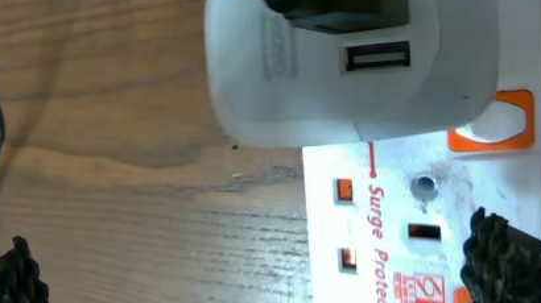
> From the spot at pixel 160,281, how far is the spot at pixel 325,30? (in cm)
Estimated: 15.9 centimetres.
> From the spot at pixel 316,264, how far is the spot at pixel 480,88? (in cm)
Estimated: 7.8 centimetres.
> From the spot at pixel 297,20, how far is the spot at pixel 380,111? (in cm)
Estimated: 3.3 centimetres.
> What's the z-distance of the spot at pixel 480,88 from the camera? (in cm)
8.8 centimetres, roughly.
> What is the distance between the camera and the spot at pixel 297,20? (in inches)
Estimated at 2.7 inches.
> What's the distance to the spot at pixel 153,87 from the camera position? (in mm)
Maybe 186 millimetres.
